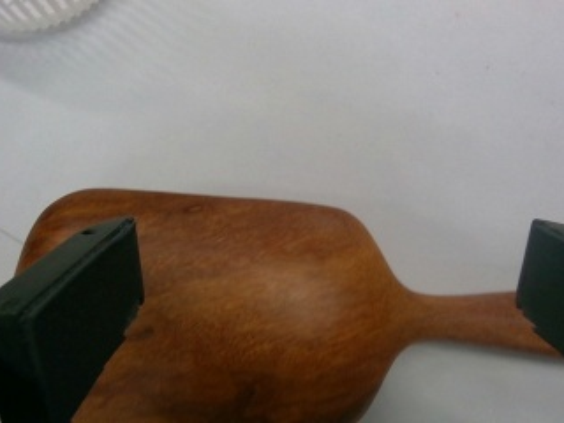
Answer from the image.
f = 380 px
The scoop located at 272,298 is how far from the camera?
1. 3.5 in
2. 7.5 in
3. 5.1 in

3

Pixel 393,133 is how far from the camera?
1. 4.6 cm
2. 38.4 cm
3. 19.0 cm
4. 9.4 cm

3

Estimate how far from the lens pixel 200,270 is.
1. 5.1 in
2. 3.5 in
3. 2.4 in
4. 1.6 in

1

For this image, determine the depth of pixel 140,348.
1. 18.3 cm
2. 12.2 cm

2

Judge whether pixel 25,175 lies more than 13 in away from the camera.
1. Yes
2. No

2

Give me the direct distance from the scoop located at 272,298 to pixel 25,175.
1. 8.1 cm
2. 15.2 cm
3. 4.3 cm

2

